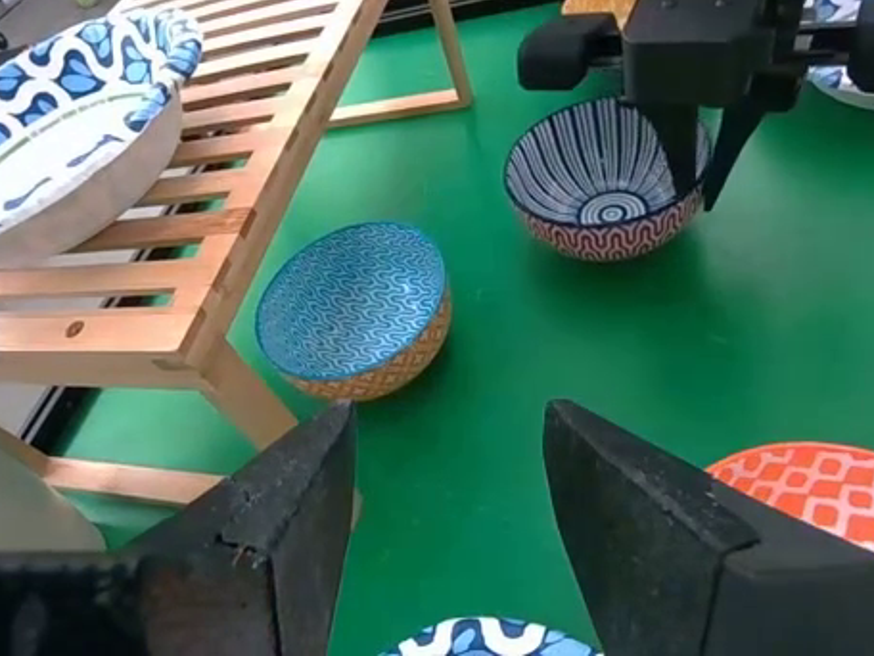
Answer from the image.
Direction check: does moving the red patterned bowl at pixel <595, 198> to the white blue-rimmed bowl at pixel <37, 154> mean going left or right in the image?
left
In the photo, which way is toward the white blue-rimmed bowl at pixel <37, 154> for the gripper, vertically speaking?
up
